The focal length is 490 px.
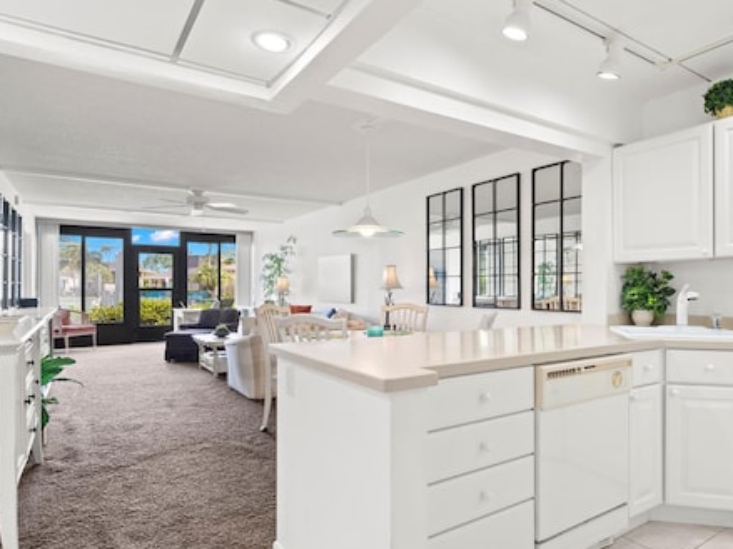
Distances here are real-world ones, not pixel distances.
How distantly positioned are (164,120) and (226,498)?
311 cm

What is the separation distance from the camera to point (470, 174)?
523 centimetres

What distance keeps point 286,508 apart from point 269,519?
0.50 m

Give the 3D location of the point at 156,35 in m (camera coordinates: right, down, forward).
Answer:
(-0.88, -1.01, 2.18)

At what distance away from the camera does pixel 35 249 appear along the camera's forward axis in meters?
9.40

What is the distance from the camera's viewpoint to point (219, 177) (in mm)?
6407

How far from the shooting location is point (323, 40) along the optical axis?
6.74 feet

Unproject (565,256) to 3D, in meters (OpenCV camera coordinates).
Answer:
(1.75, -0.16, 4.13)

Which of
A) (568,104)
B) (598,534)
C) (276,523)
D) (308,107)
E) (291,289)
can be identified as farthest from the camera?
(291,289)

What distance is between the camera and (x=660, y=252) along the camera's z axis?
2881mm

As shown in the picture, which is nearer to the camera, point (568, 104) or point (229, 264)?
point (568, 104)

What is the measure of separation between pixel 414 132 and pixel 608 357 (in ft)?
9.43

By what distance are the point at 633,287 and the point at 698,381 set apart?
103 centimetres

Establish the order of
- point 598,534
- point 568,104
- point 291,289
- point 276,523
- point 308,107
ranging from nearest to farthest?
point 598,534, point 276,523, point 568,104, point 308,107, point 291,289

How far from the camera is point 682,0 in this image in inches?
87.0

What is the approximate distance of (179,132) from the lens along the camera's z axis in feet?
15.1

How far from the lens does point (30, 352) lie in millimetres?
2986

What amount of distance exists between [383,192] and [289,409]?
5.13 meters

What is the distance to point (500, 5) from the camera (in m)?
2.33

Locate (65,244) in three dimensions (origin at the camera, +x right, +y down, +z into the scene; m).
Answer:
(-5.71, -0.56, 9.91)

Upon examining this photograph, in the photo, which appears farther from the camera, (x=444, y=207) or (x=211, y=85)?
(x=444, y=207)

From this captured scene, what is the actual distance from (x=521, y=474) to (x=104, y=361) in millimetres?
7592

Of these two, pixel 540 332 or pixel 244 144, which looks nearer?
pixel 540 332
